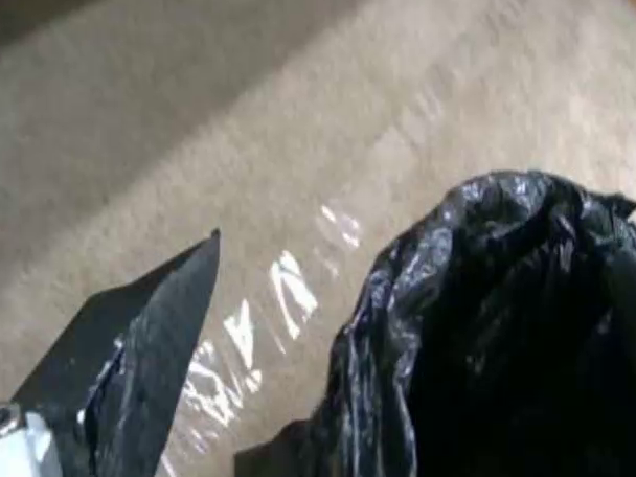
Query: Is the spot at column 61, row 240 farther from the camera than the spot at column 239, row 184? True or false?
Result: False
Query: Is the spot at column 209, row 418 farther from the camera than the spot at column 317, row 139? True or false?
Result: False
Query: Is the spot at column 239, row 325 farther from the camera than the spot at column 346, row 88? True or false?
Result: False
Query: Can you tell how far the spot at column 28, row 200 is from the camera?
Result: 43.2 centimeters
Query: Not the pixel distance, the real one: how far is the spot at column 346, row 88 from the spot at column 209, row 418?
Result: 36.4 centimeters
